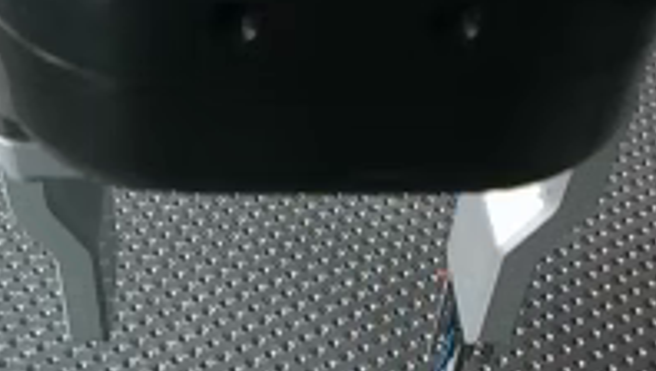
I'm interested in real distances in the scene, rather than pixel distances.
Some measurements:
The segment joining the spot at pixel [591, 283] and the spot at pixel [651, 84] has a length of 0.291 m.
The segment joining the spot at pixel [528, 332] and the spot at pixel [385, 233] has a length of 0.133 m.
The segment joining the spot at pixel [18, 339] and the spot at pixel [8, 283] has a length of 0.058 m.
The photo places the spot at pixel [591, 283] at a depth of 0.750 m.
Out of the spot at pixel [651, 84] and the spot at pixel [8, 283], the one further from the camera is the spot at pixel [651, 84].
The distance between the lens and the spot at pixel [385, 233] is 0.774 m.
